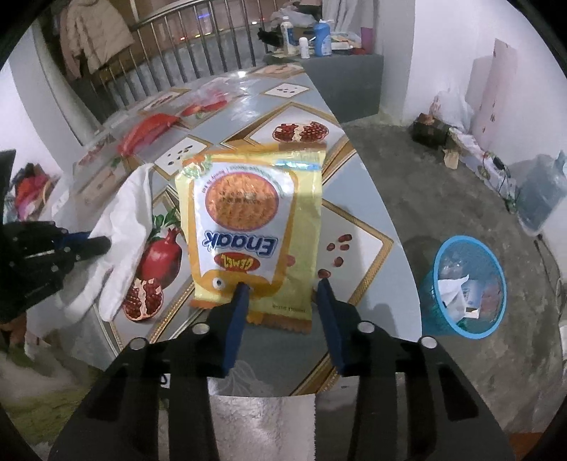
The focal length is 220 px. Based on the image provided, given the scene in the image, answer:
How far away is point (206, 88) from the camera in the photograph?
1.231ft

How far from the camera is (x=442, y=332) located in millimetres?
373

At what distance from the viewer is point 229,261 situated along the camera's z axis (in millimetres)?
127

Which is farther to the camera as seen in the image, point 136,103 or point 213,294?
point 136,103

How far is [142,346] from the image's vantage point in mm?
60

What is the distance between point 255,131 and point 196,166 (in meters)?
0.139

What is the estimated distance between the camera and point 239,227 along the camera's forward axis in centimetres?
12.5

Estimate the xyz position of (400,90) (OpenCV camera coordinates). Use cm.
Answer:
(68.0, -82.1, 90.4)

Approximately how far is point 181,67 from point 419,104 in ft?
7.117

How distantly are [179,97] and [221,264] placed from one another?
450 millimetres

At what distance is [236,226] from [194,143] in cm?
18.2

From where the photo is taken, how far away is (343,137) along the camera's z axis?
215 millimetres

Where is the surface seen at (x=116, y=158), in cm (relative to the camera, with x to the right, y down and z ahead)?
(-27.8, -12.9, 27.4)

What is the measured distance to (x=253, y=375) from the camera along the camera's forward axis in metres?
0.106

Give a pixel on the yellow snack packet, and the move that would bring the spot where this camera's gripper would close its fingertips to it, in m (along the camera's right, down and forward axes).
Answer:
(251,226), offset (-0.018, -0.041, -0.005)

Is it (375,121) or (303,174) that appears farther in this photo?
(375,121)

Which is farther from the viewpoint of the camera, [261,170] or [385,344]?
[261,170]

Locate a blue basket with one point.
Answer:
(464, 287)

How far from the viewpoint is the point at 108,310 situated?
126 millimetres
